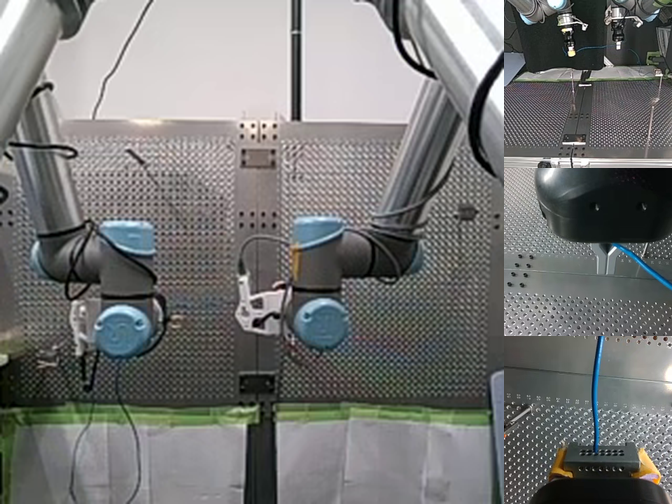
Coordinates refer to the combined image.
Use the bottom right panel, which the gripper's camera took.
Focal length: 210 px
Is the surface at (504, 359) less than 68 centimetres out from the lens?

yes

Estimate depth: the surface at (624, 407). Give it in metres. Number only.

0.439

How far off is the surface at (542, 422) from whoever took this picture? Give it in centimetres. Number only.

45.6

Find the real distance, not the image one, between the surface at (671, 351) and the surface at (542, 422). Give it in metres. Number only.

0.297

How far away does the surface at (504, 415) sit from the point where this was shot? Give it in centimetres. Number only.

45.4

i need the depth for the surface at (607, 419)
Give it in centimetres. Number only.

44.8

